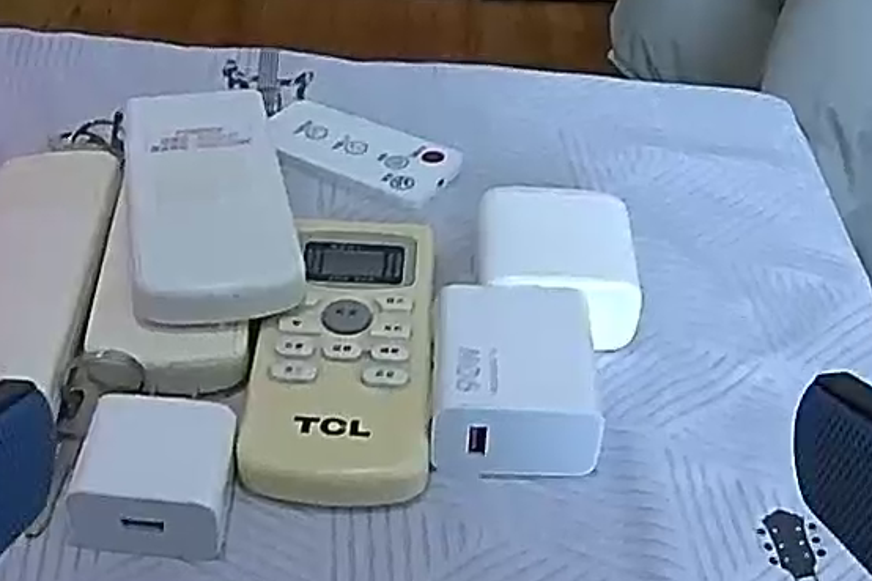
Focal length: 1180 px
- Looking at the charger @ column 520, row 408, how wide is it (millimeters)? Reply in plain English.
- From the image, the width of the charger @ column 520, row 408 is estimated at 47 millimeters.
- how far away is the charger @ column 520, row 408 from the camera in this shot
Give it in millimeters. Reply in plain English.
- The charger @ column 520, row 408 has a depth from the camera of 328 millimeters.
